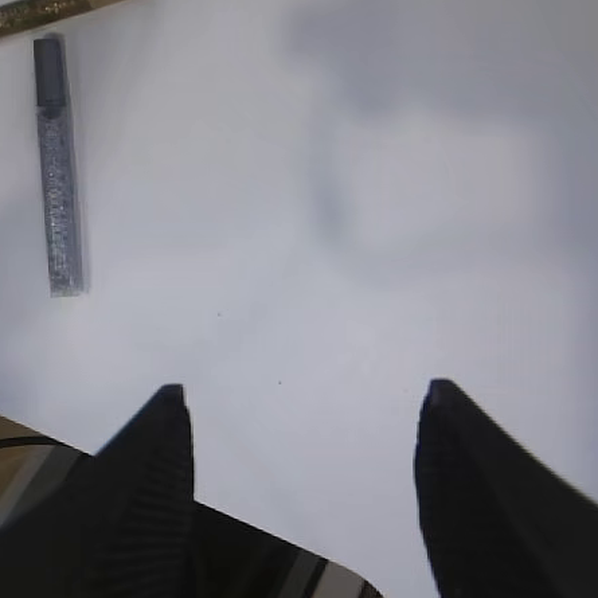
What's the biggest dimension of the silver glue seen at x=57, y=167 (millimetres)?
Answer: 132
What is the distance between the silver glue seen at x=57, y=167 and the gold glue seen at x=39, y=10, measured point to point (millimetres)?
Answer: 77
The silver glue seen at x=57, y=167 is how far from the camera (millimetres)?
Answer: 339
